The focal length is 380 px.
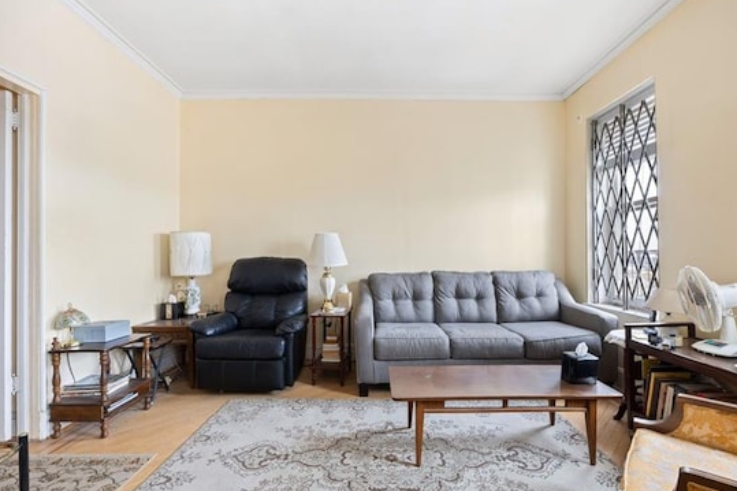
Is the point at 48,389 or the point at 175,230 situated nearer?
the point at 48,389

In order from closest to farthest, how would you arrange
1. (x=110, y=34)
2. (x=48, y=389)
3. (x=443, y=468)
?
(x=443, y=468)
(x=48, y=389)
(x=110, y=34)

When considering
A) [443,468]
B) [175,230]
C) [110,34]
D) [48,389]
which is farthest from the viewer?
[175,230]

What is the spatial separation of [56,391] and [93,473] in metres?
0.68

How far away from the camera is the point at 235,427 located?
96.8 inches

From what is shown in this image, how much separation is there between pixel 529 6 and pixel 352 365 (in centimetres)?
326

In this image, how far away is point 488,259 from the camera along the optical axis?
393cm

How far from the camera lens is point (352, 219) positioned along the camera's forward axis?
3.96 m

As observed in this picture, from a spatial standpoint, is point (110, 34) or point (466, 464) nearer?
point (466, 464)

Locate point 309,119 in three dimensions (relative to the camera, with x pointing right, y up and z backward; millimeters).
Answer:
(-606, 1308, -3982)

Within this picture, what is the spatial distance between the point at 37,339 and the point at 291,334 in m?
1.58

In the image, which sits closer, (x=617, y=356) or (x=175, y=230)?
(x=617, y=356)

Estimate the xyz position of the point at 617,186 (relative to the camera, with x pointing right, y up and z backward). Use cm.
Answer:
(220, 52, -329)

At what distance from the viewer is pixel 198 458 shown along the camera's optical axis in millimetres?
2085

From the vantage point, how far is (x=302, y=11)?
8.62 feet

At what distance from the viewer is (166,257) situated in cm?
373

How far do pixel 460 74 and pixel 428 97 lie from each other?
48 cm

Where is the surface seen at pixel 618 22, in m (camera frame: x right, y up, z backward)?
(1.82, 1.61, -2.72)

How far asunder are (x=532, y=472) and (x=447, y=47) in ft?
9.84

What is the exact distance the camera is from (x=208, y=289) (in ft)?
12.9

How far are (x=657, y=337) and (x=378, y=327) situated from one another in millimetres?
1968

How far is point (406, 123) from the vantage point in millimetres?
3974

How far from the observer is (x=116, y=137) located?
10.0ft
